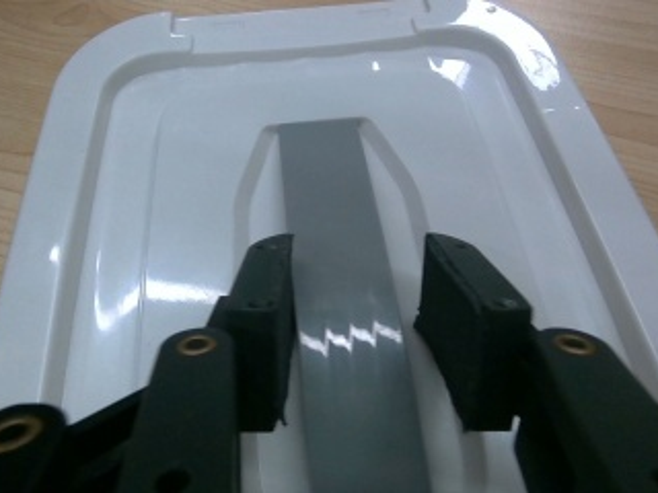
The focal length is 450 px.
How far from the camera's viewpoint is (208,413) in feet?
0.174

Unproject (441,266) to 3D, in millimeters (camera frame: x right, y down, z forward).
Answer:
(21, 4, 85)

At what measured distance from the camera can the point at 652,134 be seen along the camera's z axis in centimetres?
14.8

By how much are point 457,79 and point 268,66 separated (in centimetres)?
6.5

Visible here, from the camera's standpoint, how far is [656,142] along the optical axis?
5.75 inches

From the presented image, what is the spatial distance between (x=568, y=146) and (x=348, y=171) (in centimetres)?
7.1

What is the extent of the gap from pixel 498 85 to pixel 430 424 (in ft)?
0.380

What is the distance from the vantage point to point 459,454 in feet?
0.283

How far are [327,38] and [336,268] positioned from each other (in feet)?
0.317

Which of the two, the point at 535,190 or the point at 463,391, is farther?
the point at 535,190

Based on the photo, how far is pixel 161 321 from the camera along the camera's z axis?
4.41 inches

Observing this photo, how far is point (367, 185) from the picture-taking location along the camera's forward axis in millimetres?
110

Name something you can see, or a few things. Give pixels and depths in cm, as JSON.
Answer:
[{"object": "grey handle strip", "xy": [330, 194], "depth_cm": 10.8}, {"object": "lid", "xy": [134, 206], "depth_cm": 12.8}]

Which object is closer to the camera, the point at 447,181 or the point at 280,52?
the point at 447,181

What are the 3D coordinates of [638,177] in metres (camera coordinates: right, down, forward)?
(0.096, -0.021, 0.140)

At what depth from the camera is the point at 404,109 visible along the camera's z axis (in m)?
0.144

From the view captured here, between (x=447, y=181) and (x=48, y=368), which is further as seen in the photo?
(x=447, y=181)

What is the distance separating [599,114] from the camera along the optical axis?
151 mm
